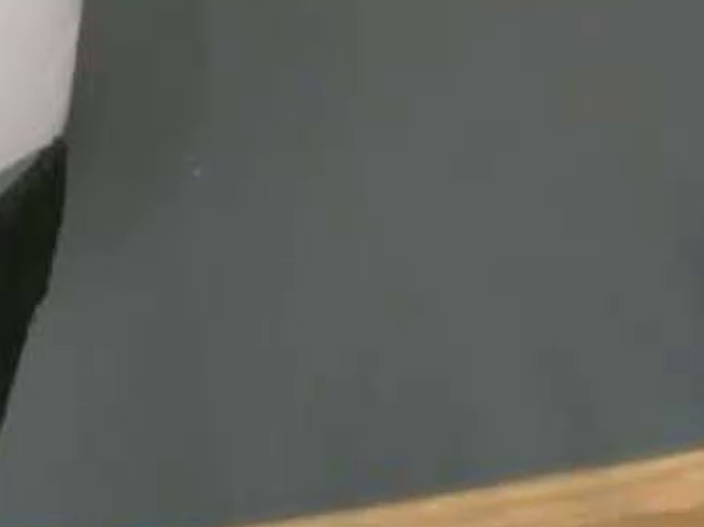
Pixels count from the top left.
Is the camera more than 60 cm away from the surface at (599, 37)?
No

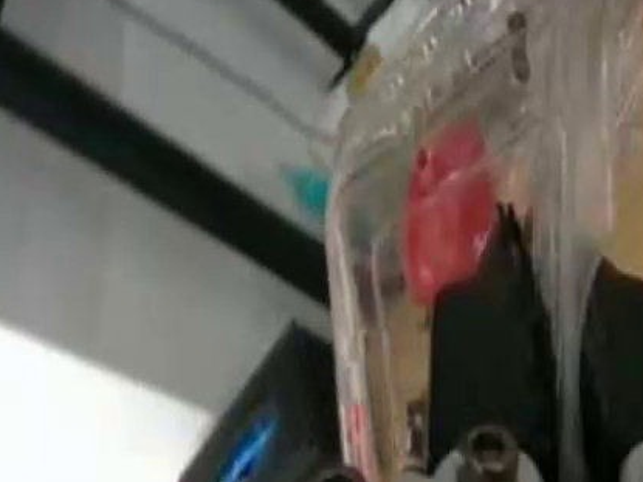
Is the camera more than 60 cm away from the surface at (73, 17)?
Yes

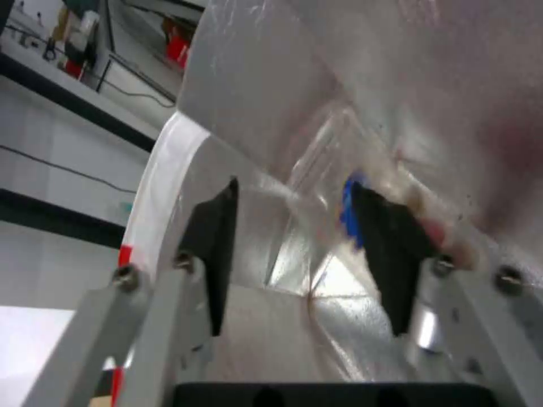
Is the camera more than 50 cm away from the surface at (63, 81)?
Yes

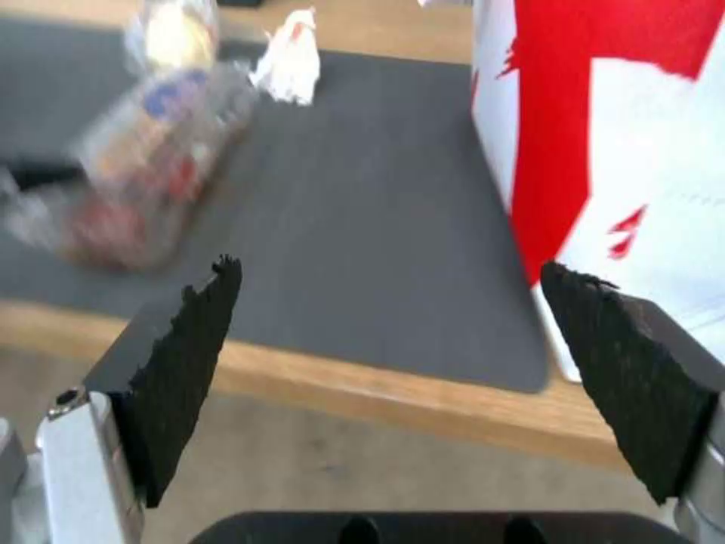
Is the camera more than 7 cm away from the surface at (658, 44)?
Yes

